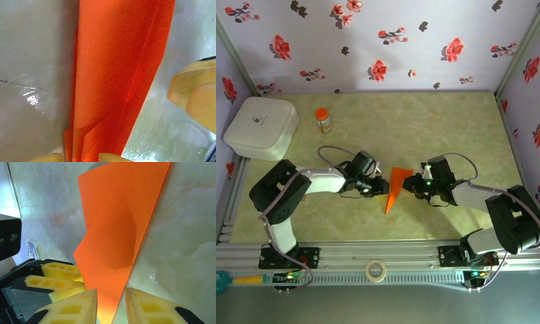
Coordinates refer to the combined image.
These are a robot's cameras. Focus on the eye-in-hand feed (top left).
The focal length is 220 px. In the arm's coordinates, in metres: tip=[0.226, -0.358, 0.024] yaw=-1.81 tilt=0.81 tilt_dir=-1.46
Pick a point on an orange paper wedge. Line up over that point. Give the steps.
Orange paper wedge: pixel (122, 32)
Spot straight below the gripper: (66, 142)
Error right in the picture ≈ 0.036 m
Error up in the picture ≈ 0.049 m
Picture right, in the arm's axes = (cos(yaw), sin(yaw)) = (cos(-1.81), sin(-1.81)) = (-0.237, -0.972)
Picture up, in the arm's axes = (-sin(yaw), cos(yaw)) = (0.972, -0.237)
Move = error right × picture right + error up × picture up = 0.036 × (-0.237, -0.972) + 0.049 × (0.972, -0.237) = (0.039, -0.047) m
Goal = tip + move = (0.226, -0.358) + (0.039, -0.047) = (0.265, -0.405) m
Length of the move = √(0.039² + (-0.047)²) = 0.061 m
Lined up before the move (within 0.02 m)? 0.061 ≥ 0.02, so no
